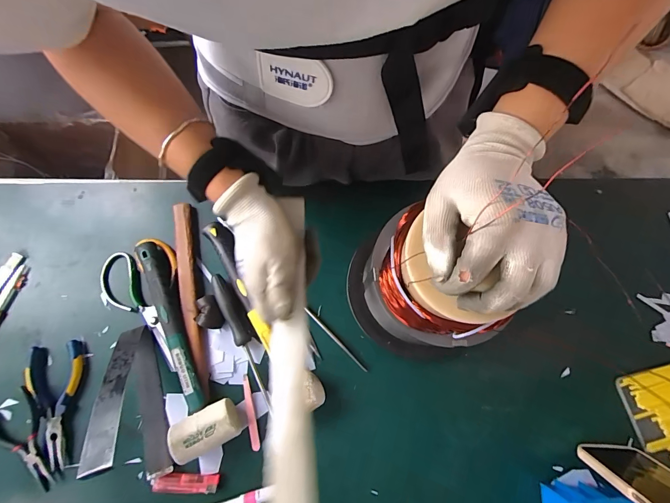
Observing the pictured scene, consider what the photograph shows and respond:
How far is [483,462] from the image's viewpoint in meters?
0.44

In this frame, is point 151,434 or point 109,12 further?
point 151,434

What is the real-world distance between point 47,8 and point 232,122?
17.8cm

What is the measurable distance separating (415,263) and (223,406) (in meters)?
0.30

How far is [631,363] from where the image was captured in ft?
1.57

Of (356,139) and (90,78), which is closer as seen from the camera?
(90,78)

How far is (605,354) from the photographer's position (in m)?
0.48

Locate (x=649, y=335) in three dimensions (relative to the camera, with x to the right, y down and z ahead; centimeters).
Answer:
(44.9, 11.9, 49.1)

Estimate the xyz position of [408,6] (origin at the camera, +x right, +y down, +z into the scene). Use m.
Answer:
(0.046, -0.154, 0.216)

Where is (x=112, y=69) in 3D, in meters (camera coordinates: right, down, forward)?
(-0.182, -0.149, 0.281)

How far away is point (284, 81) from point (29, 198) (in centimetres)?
47.7

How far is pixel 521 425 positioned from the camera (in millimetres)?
455

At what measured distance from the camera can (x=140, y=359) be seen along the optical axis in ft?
1.51

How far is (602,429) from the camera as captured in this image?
460 millimetres

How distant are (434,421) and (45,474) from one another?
1.629ft

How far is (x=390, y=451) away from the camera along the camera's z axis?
44.5 centimetres

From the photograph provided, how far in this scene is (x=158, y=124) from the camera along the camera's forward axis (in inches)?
11.92

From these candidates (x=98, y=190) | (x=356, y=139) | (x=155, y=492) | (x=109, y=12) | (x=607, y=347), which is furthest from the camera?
(x=98, y=190)

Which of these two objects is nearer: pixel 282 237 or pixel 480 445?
pixel 282 237

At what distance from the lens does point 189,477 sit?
0.43 meters

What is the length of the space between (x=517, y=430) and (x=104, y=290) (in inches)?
23.64

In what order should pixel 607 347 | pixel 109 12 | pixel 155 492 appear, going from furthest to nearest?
1. pixel 607 347
2. pixel 155 492
3. pixel 109 12

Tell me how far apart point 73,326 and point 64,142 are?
3.107 feet
